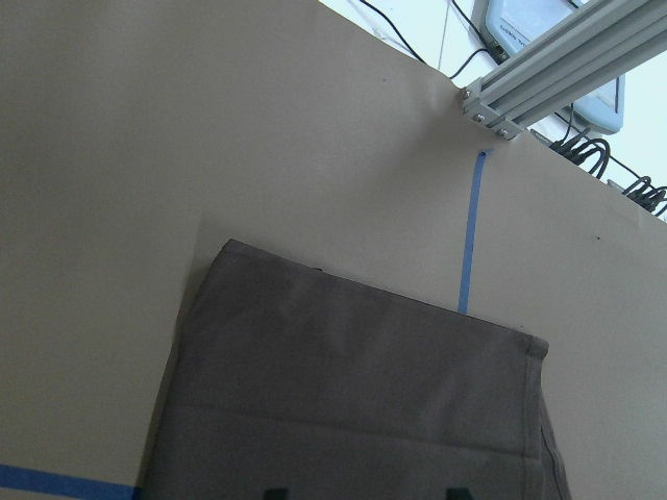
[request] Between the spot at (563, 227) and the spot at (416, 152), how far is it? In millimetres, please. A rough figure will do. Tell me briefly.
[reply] Best guess: 201 mm.
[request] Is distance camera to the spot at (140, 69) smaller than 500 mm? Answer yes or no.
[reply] Yes
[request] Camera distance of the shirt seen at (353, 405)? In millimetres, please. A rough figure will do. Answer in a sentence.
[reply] It's 350 mm away.
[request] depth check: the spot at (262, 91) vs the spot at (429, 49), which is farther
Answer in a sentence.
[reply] The spot at (429, 49) is more distant.
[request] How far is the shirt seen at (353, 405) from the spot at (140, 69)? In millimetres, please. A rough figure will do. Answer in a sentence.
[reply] I get 279 mm.
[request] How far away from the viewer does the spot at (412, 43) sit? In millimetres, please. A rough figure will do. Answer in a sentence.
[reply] Its depth is about 633 mm.
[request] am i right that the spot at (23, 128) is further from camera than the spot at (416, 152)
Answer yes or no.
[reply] No
